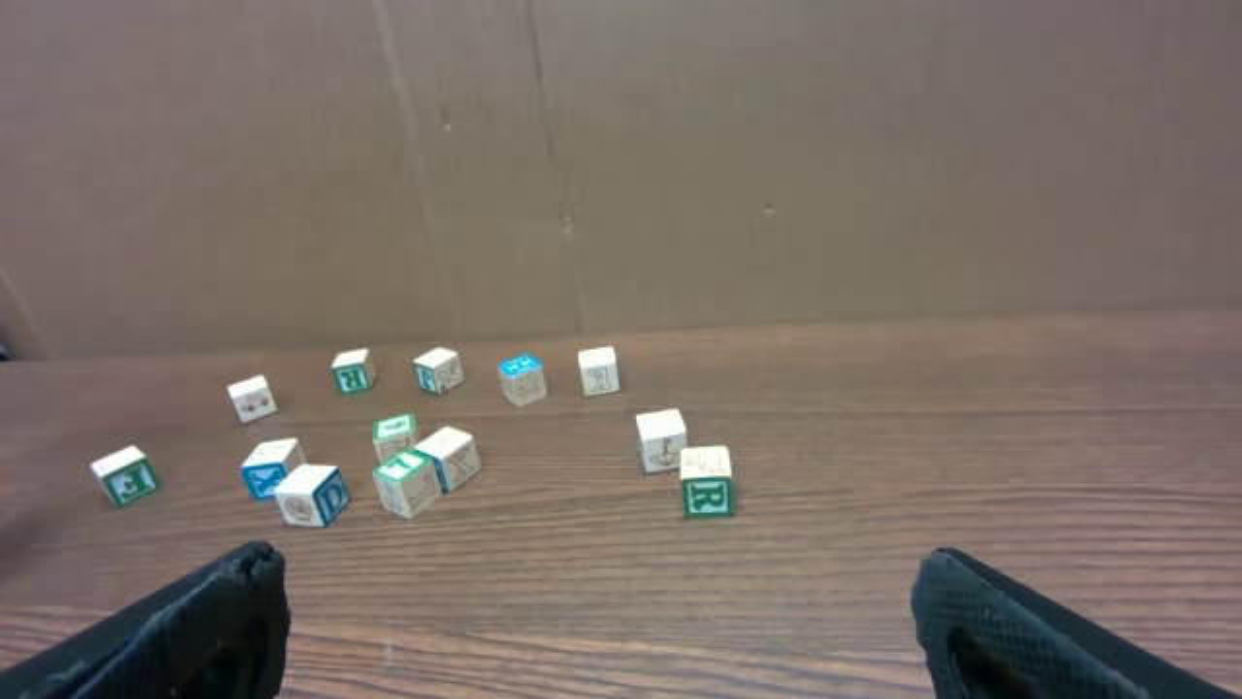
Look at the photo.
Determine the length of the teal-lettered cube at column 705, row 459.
1.7 inches

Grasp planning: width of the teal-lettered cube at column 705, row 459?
1.2 inches

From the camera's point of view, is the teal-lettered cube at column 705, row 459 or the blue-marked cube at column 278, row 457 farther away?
the blue-marked cube

